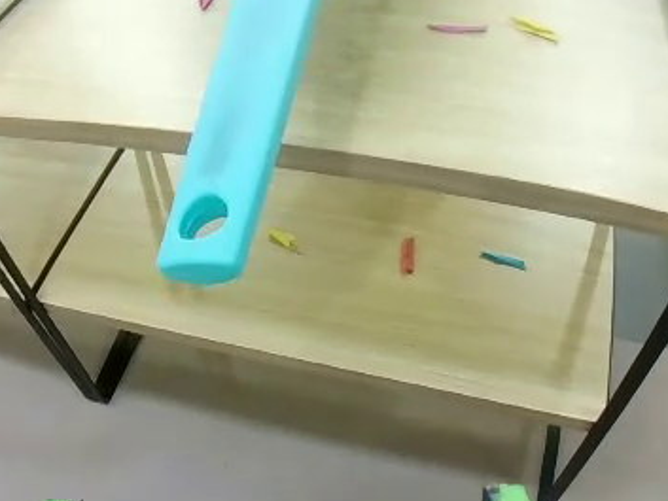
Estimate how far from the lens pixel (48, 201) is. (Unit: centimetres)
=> 52.9
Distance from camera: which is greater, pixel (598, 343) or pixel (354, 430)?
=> pixel (354, 430)
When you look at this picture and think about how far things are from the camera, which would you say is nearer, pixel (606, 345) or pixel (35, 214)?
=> pixel (606, 345)
